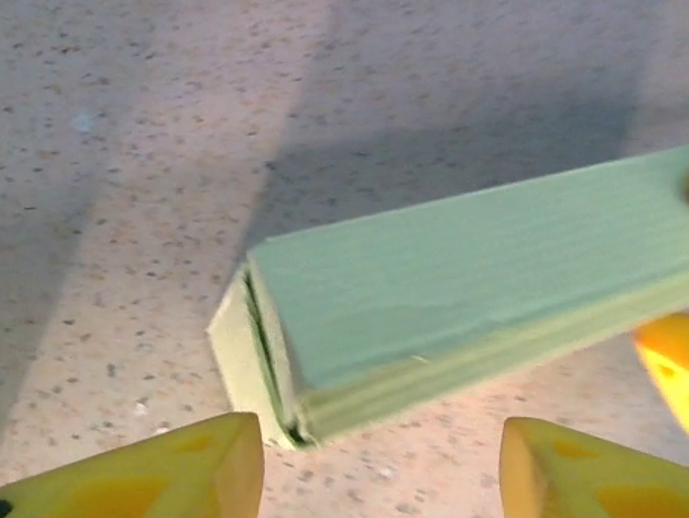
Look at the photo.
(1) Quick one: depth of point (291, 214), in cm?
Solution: 23.7 centimeters
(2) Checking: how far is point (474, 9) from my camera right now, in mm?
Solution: 293 millimeters
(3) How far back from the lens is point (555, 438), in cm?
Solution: 8.0 centimeters
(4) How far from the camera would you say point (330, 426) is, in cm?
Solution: 11.1 centimeters
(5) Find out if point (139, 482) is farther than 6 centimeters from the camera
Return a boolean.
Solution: true
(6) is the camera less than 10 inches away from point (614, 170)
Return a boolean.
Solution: true
